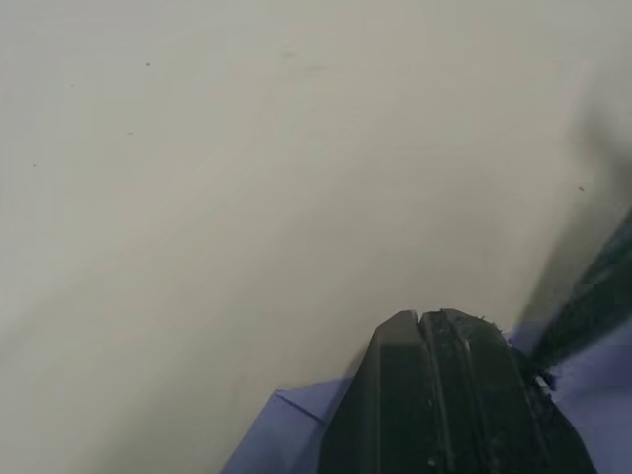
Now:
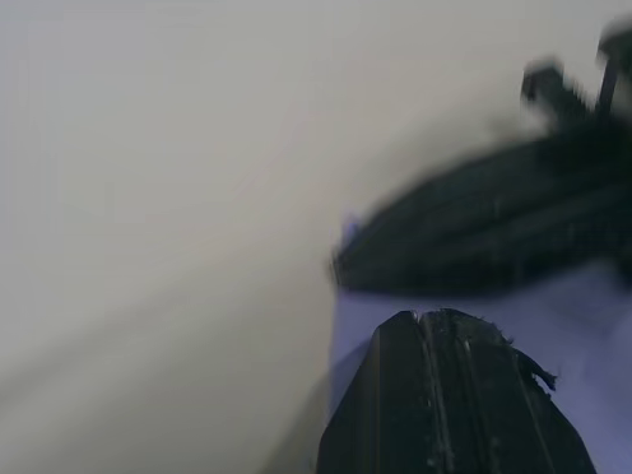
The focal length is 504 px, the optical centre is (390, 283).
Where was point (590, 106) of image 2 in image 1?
moved
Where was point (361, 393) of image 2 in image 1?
on the gripper
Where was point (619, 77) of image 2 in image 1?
moved
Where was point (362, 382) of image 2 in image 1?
on the gripper
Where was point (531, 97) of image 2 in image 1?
moved
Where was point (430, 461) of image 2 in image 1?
on the gripper
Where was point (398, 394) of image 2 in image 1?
on the gripper
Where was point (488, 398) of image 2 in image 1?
on the gripper
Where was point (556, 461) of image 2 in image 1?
on the gripper
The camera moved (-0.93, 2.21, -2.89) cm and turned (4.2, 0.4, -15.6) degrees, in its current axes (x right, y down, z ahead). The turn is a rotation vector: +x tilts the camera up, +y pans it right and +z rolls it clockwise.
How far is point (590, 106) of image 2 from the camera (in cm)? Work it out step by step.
Match in image 1: it moved, so can't triangulate
Depth ~ 13.0 cm
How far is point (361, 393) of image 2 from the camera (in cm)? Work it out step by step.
Match in image 1: it moves with the camera, so can't triangulate
Depth ~ 6.8 cm
